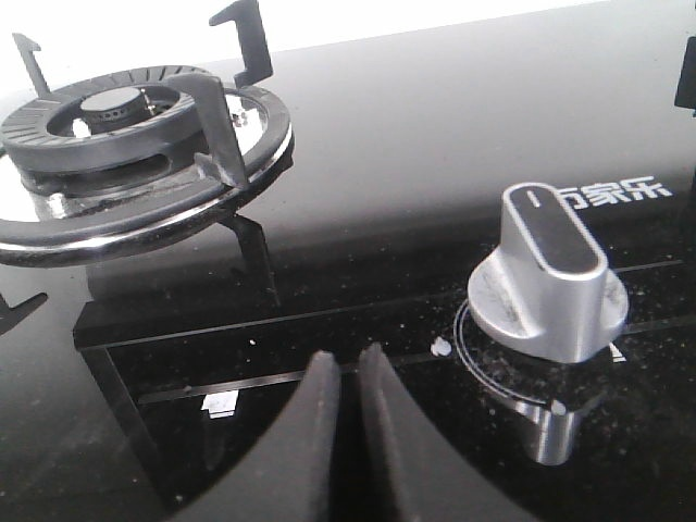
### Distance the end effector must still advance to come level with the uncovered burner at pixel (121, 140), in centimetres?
17.4 cm from the fingertips.

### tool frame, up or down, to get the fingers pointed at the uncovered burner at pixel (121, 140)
Go up.

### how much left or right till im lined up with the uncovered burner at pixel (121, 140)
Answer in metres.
From here, 0.111 m left.

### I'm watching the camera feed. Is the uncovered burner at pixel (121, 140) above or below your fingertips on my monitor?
In the picture, the uncovered burner at pixel (121, 140) is above the fingertips.

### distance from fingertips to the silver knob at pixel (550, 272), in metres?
My estimate: 0.065 m.

